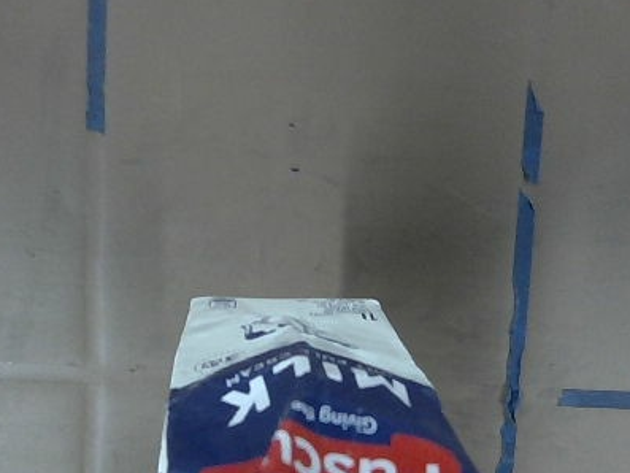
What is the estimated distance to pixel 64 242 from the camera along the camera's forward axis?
39.3 cm

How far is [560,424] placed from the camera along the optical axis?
1.369 feet

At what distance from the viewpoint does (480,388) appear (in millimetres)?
413

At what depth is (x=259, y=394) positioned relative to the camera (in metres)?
0.163

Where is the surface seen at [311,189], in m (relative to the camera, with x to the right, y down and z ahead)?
(-0.002, -0.025, 0.400)

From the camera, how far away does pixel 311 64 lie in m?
0.397

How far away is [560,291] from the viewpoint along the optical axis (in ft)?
1.354

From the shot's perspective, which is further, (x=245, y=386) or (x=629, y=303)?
(x=629, y=303)

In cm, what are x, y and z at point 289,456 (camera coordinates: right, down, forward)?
(-0.5, 4.1, 13.5)

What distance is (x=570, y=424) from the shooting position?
1.370 feet

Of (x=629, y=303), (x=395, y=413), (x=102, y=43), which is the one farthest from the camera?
(x=629, y=303)

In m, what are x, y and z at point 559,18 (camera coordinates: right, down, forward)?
(0.127, -0.114, 0.404)

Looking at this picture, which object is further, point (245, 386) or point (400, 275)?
point (400, 275)

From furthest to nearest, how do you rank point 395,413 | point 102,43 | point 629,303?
point 629,303 > point 102,43 > point 395,413

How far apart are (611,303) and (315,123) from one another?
7.50 inches

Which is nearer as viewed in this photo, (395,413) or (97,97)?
(395,413)

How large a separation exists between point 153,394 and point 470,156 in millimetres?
217

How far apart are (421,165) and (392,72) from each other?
0.051m

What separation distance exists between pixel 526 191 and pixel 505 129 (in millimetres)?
35

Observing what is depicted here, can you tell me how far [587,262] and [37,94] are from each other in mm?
310

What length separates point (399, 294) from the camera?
0.407 m

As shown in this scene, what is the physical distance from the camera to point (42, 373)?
0.396m

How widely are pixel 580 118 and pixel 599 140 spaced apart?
0.052 feet
